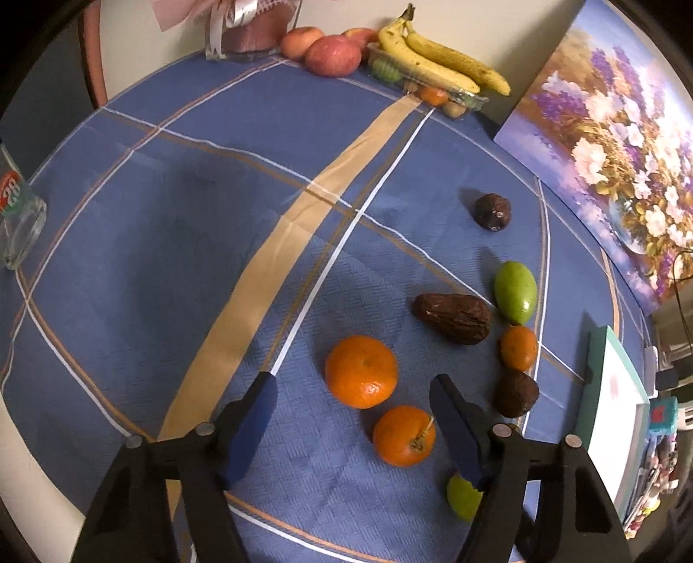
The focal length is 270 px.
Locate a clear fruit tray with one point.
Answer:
(465,101)

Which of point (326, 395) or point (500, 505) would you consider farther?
point (326, 395)

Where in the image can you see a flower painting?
[606, 147]

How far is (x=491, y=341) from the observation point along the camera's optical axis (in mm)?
183

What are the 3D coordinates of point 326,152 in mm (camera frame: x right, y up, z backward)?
(-21, 131, -202)

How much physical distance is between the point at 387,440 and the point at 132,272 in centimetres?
18.7

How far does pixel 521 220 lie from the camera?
24.3 cm

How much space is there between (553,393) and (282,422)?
233 mm

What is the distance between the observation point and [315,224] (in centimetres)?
17.5

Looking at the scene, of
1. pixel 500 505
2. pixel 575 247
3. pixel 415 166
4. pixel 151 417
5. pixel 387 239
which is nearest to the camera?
pixel 500 505

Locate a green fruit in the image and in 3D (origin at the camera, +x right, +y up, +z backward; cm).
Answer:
(515, 292), at (12.4, 0.9, -17.3)

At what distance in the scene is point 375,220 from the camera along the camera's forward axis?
7.43 inches

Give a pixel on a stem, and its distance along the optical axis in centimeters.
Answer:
(417, 444), 11.9 centimeters

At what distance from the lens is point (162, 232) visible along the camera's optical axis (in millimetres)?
146

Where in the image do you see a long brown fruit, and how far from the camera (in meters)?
[452, 318], 0.156 meters

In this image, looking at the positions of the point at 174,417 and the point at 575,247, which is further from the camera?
the point at 575,247

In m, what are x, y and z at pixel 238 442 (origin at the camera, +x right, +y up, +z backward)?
(-0.035, -0.043, -0.070)

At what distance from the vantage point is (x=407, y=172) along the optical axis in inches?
8.55

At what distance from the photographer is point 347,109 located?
0.766ft

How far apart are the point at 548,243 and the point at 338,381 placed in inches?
11.44

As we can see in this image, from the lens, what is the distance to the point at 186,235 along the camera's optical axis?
0.150 meters

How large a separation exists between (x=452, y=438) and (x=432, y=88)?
15.83 inches

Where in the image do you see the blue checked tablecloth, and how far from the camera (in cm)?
(173, 242), 14.6 cm
